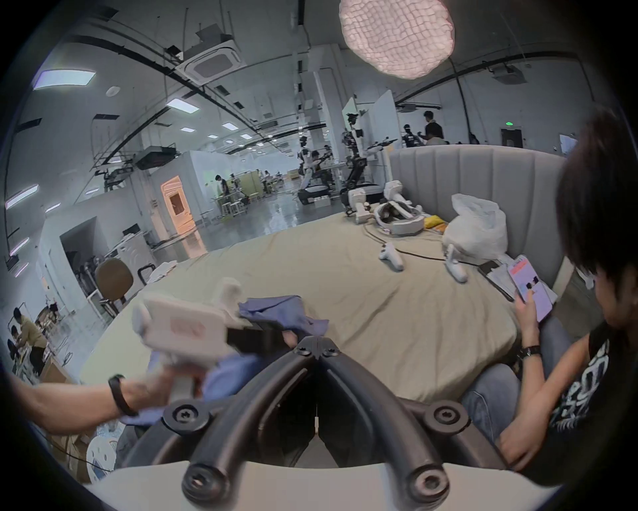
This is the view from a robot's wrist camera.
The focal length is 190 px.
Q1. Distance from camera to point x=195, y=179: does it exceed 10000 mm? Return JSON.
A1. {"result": false}

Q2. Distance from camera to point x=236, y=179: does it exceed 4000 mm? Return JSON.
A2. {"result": true}

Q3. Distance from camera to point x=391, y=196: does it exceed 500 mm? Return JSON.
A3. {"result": true}

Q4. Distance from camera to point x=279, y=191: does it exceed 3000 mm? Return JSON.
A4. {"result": true}

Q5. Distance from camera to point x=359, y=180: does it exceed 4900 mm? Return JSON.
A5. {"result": false}

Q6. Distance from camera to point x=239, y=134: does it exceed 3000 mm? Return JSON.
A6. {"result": true}

